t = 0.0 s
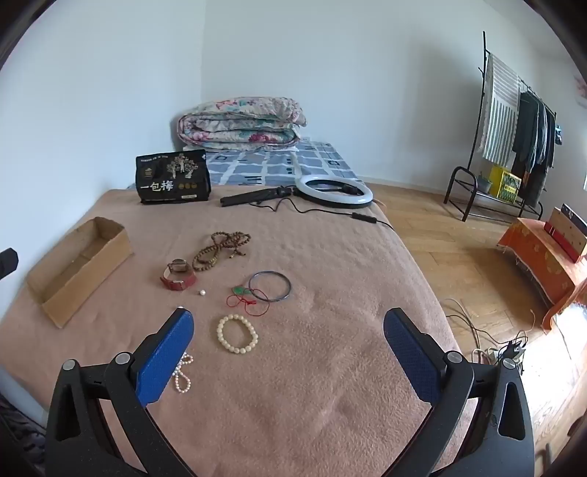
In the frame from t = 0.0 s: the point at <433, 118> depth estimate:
143 cm
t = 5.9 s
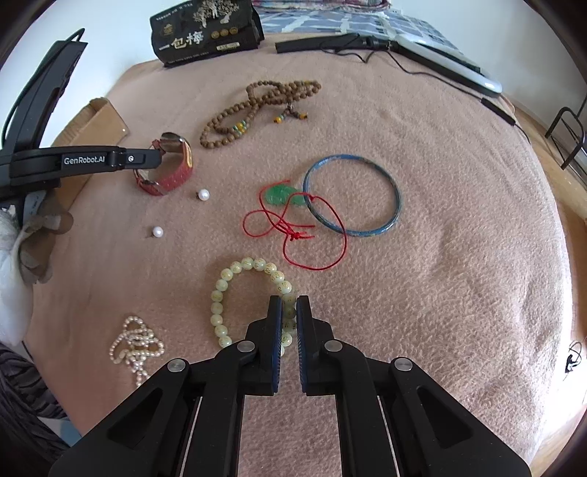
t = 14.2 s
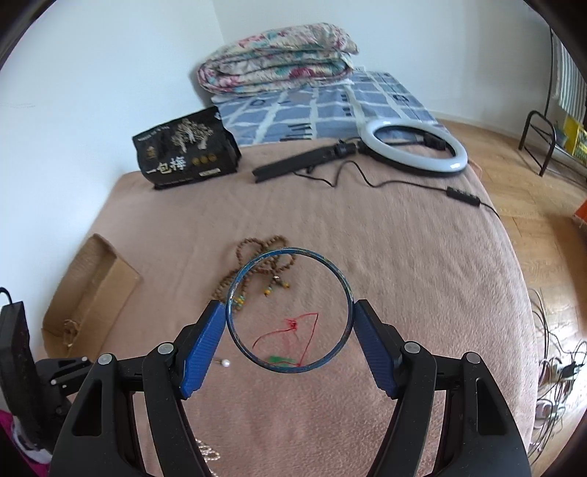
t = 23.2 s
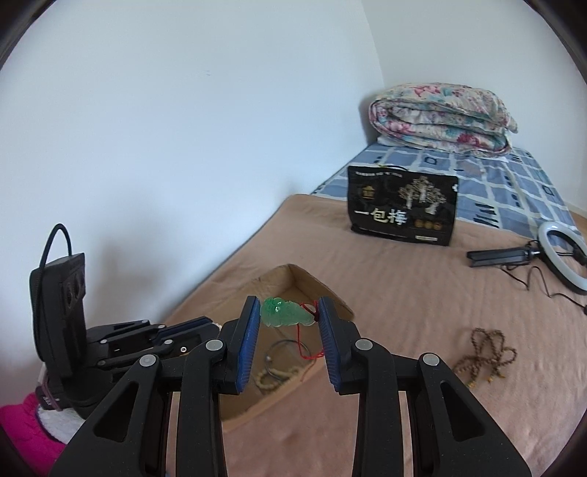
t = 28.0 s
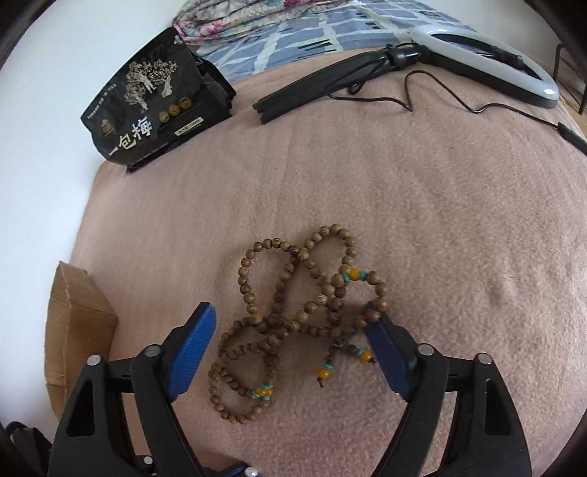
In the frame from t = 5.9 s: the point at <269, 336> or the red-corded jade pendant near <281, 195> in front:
the point at <269, 336>
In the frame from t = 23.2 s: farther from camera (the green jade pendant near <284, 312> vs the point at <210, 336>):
the point at <210, 336>
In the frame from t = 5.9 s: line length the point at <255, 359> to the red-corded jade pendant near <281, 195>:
12 cm
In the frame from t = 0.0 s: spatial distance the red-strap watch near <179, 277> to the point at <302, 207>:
38 cm
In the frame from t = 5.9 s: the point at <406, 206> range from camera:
15 cm
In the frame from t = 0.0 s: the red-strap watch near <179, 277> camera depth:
37 cm
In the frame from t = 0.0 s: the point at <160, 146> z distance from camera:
100 cm
